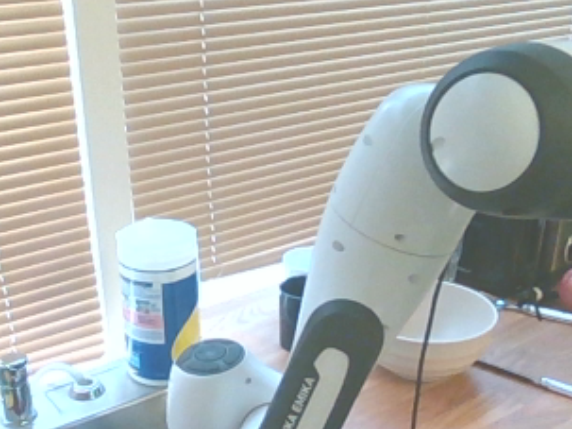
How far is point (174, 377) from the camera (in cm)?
73.9
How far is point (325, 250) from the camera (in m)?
0.554
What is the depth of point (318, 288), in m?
0.560
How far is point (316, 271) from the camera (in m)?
0.560
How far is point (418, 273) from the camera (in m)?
0.560
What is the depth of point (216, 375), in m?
0.713
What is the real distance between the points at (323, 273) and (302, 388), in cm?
8.9
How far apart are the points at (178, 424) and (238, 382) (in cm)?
17.0
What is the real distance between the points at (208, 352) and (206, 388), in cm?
4.5
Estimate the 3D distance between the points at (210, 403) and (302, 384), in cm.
17.4
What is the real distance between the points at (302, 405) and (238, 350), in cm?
18.0
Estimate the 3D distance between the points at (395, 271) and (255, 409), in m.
0.153
